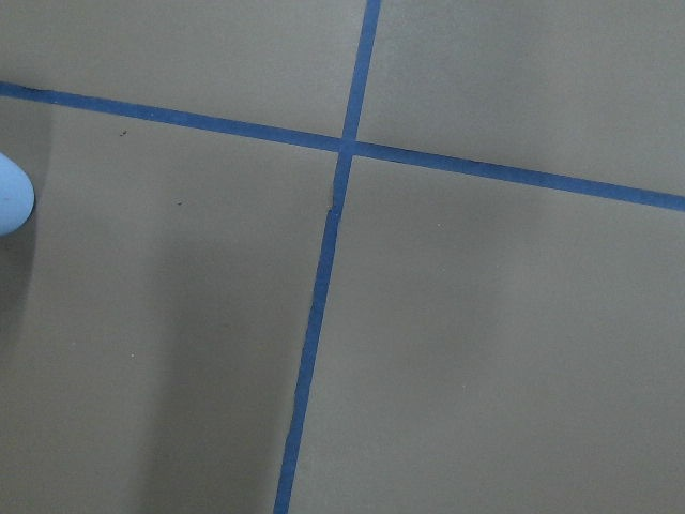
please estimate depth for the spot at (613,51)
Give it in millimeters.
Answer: 347
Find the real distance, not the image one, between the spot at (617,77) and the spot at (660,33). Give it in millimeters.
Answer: 44
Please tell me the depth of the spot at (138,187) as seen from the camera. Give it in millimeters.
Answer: 354
